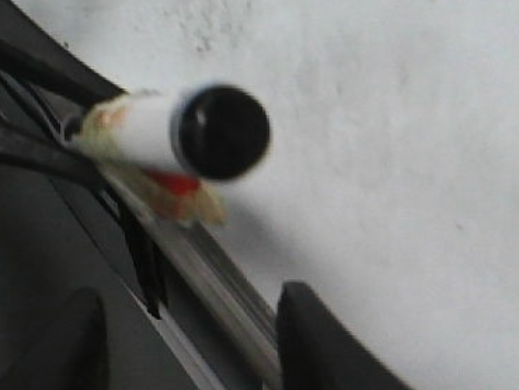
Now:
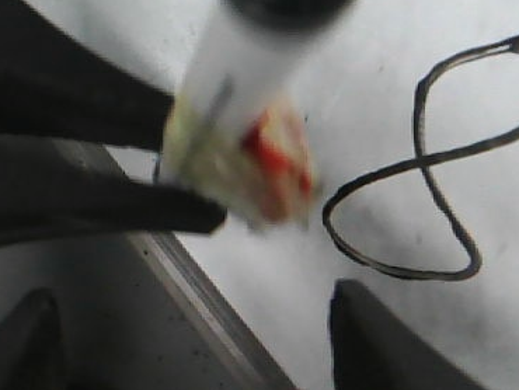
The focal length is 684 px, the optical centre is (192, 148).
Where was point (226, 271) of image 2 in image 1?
hidden
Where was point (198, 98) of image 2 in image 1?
moved
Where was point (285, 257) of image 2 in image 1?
hidden
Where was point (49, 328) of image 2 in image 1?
on the gripper
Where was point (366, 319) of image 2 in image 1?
on the gripper
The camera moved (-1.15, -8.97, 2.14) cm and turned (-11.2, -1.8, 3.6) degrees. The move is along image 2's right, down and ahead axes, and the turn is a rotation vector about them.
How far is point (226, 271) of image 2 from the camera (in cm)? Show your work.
Match in image 1: hidden, so can't triangulate
Estimated depth ~ 24.9 cm
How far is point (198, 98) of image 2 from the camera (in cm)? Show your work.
Match in image 1: it moved, so can't triangulate
Estimated depth ~ 14.1 cm
